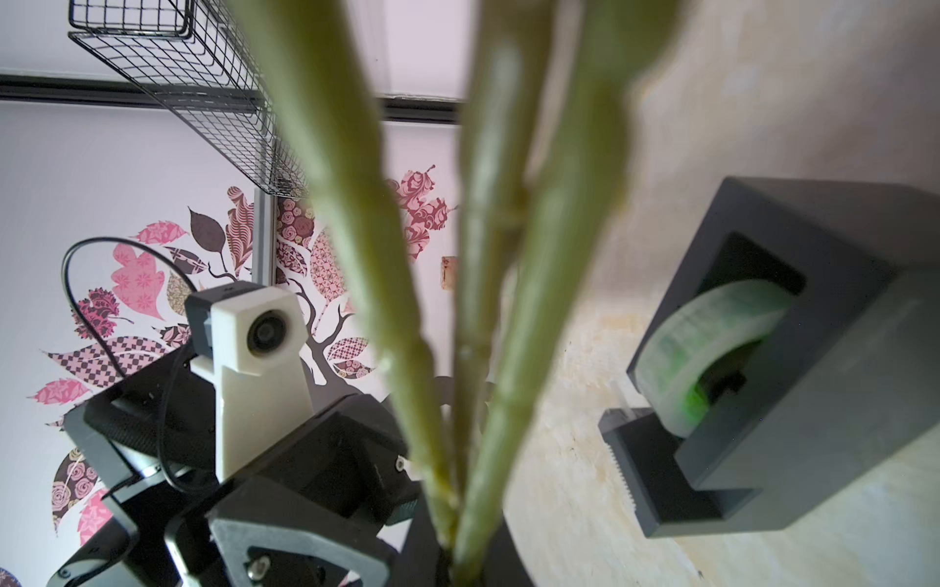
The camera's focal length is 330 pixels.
Q1. Please state the horizontal and vertical adjustment that aligns the gripper's axis with the tape at 713,330. Give it in millimeters.
A1. About 67 millimeters right and 38 millimeters up.

